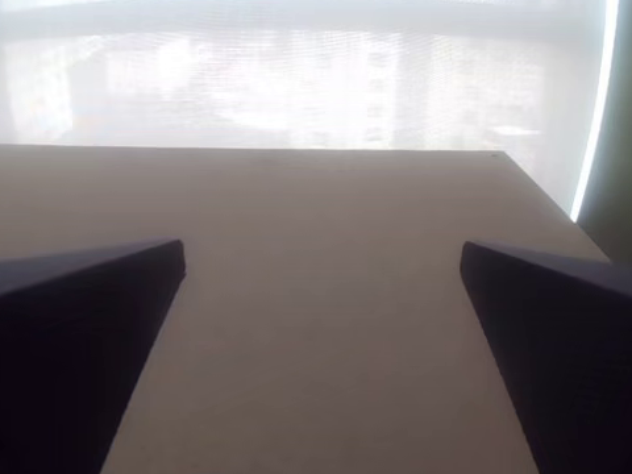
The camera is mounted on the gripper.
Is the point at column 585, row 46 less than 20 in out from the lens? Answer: No
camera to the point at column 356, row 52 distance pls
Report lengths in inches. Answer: It's about 27.0 in away.
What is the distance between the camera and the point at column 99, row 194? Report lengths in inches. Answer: 17.2 in, roughly.
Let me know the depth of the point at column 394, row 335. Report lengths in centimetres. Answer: About 28.6 cm.
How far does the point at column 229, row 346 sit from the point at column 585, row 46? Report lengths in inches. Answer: My estimate is 30.3 in.
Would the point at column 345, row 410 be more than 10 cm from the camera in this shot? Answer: Yes
